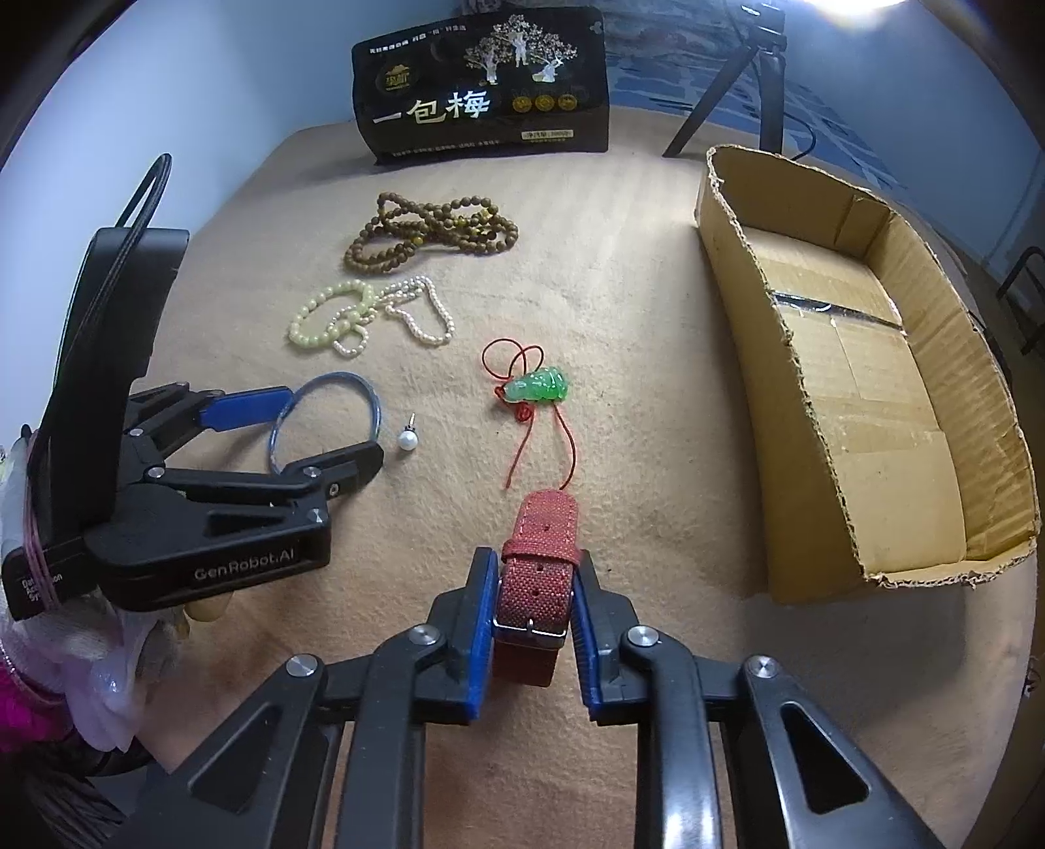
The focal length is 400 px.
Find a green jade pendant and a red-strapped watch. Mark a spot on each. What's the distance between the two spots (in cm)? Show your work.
Green jade pendant: at (546, 384), depth ≈ 18.0 cm
Red-strapped watch: at (535, 593), depth ≈ 10.0 cm
Difference across the image ≈ 6.8 cm
Depth difference = 18.0 - 10.0 = 8.0 cm
Total distance = √(difference across the image² + depth difference²) = √(6.8² + 8.0²) = 10.5 cm
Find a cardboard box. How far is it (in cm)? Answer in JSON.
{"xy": [850, 375], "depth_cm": 16.7}
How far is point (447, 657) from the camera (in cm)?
7.3
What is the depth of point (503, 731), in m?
0.128
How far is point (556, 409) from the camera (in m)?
0.180
